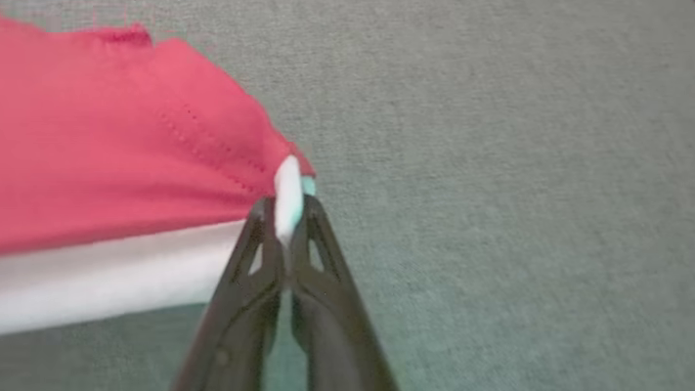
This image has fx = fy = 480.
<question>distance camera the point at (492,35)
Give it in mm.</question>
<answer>227</answer>
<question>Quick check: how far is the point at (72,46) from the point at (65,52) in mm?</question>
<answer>4</answer>
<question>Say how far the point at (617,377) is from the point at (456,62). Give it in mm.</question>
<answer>132</answer>
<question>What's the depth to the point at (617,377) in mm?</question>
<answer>169</answer>
